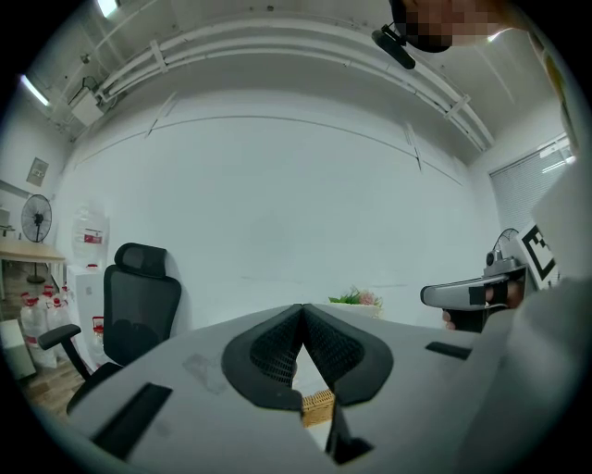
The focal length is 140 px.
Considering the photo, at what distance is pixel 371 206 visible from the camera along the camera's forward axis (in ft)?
2.620

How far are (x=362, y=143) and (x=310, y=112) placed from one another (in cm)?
46.7

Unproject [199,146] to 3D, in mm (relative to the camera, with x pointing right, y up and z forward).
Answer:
(-672, 606, 737)

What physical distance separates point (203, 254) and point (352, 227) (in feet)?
2.728

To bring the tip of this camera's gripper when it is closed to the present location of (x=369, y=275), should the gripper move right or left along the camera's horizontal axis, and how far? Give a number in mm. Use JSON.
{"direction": "right", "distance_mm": 396}

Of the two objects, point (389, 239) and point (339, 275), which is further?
point (389, 239)

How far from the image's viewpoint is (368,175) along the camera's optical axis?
0.836 meters

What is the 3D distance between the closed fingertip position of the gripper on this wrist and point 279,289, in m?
0.604

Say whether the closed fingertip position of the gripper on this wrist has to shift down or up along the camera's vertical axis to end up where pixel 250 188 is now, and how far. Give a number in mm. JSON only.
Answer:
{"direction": "up", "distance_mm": 317}

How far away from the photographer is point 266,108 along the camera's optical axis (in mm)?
840

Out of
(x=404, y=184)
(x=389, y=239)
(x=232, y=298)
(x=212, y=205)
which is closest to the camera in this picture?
(x=232, y=298)

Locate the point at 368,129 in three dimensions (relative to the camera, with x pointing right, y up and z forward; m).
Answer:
(0.585, 0.888, 0.922)

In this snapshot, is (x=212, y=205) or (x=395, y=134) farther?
(x=395, y=134)

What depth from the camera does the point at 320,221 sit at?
746mm

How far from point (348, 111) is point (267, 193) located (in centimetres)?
105.4

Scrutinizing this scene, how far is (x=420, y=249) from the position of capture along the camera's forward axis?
0.798 meters

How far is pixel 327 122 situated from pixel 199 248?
1213mm

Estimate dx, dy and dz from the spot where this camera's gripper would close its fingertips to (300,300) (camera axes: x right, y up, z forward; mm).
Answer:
(2, -274, 557)

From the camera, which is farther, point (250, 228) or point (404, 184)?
point (404, 184)

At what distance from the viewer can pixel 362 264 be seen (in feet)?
2.402

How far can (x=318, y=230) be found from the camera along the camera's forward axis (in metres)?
0.736

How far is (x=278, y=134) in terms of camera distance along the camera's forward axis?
0.810 metres

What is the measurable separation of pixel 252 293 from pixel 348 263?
52.0 cm

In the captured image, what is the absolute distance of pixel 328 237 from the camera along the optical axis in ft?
2.416

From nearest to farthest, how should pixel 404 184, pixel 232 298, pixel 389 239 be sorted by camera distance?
1. pixel 232 298
2. pixel 389 239
3. pixel 404 184

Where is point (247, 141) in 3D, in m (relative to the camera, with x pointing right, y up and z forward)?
(-0.330, 0.616, 0.778)

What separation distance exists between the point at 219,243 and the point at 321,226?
1.789 ft
